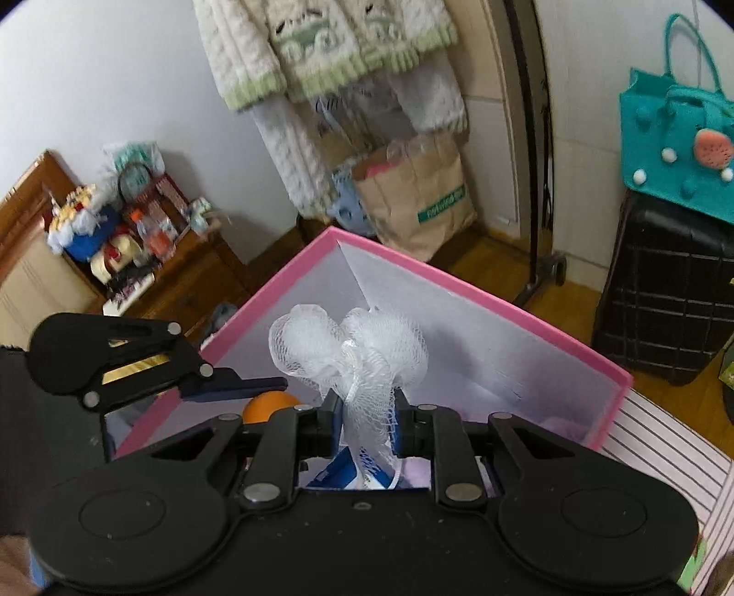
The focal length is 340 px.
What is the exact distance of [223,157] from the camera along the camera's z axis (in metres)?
1.120

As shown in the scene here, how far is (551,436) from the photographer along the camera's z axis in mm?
74

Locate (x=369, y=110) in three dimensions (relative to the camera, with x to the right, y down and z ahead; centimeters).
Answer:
(2.6, -75.3, 107.9)

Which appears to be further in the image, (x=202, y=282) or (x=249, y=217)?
(x=249, y=217)

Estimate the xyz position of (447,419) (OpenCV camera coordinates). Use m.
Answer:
(0.024, 0.028, 0.091)

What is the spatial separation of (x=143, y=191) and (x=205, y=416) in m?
1.022

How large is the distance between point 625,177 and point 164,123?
52.37 inches

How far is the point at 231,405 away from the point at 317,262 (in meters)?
0.122

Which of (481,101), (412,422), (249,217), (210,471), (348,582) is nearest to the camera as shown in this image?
(348,582)

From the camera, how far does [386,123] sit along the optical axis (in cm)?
110.1

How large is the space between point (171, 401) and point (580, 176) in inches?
36.02

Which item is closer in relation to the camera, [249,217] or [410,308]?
[410,308]

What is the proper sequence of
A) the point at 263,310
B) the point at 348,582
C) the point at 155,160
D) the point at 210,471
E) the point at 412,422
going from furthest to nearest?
the point at 155,160 > the point at 263,310 > the point at 412,422 > the point at 210,471 > the point at 348,582

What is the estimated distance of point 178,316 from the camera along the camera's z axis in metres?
0.949

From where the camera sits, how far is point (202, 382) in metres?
0.156

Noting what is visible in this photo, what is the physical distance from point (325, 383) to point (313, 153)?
73.7 centimetres

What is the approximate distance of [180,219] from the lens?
92.1cm

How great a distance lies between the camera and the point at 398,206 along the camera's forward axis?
90.3 cm

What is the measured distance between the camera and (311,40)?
0.513 meters

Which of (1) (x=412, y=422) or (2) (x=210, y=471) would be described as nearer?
(2) (x=210, y=471)

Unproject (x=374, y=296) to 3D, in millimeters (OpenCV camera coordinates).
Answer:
(10, -16, 270)

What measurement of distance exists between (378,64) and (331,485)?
2.564 ft

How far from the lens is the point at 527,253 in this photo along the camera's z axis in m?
1.087
